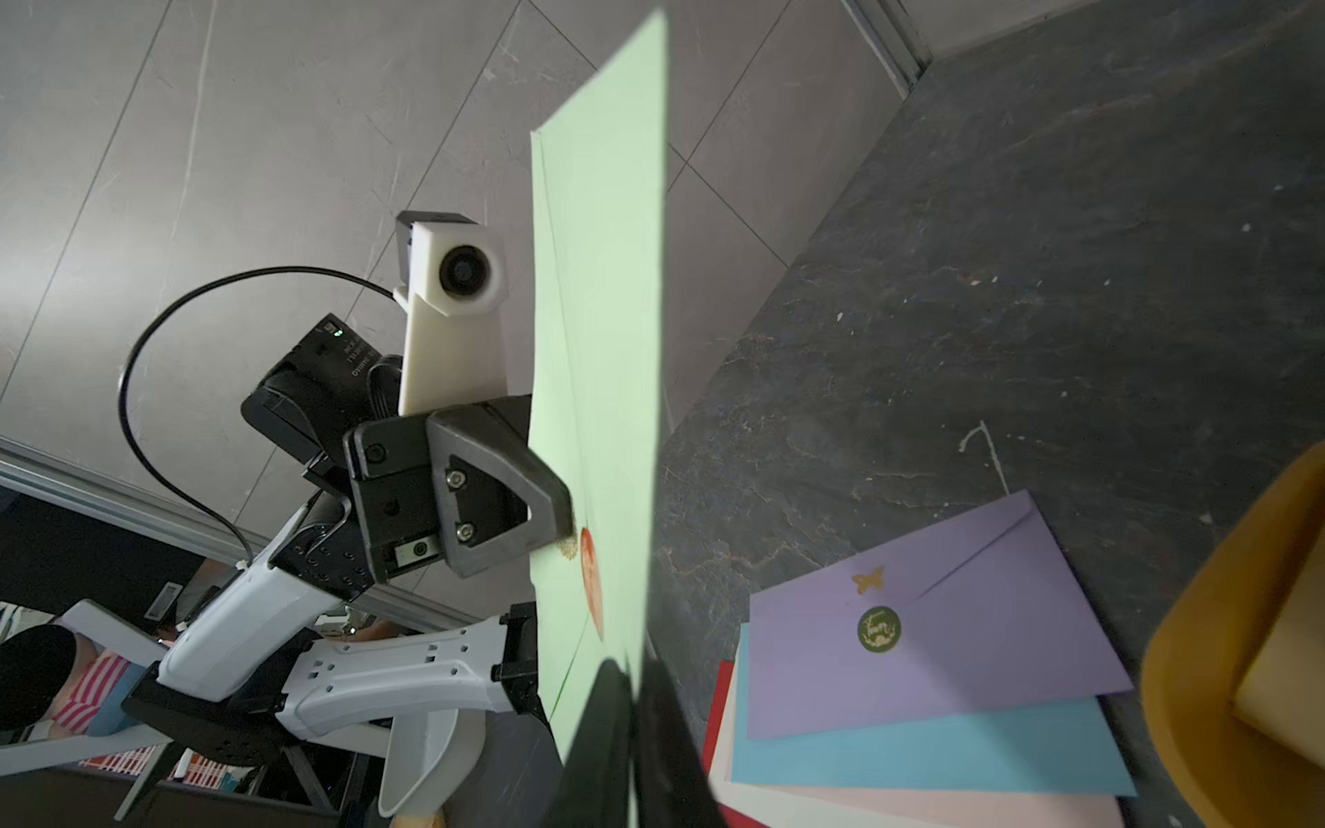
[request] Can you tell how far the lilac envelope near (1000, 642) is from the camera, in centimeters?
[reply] 26.2
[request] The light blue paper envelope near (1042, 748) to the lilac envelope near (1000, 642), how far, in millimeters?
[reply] 47
